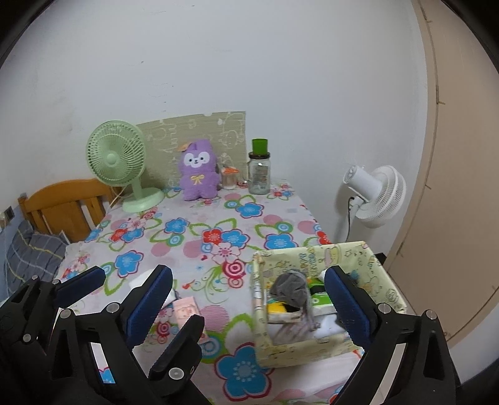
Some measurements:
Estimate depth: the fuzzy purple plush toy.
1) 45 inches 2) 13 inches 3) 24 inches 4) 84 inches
3) 24 inches
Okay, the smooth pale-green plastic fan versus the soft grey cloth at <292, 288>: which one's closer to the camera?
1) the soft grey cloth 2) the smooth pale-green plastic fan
1) the soft grey cloth
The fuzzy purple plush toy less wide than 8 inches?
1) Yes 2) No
1) Yes
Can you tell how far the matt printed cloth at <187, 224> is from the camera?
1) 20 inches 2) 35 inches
1) 20 inches
